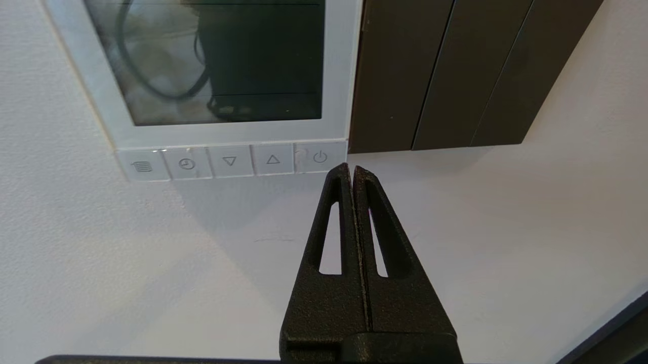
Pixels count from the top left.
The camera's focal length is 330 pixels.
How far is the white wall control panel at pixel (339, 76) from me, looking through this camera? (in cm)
10.1 cm.
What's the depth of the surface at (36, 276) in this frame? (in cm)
17.1 cm.
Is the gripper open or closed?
The gripper is closed or very nearly closed, with its two fingers side by side.
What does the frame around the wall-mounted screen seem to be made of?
The frame seems to be made of plastic.
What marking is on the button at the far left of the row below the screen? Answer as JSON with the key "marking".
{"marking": "stacked horizontal lines"}
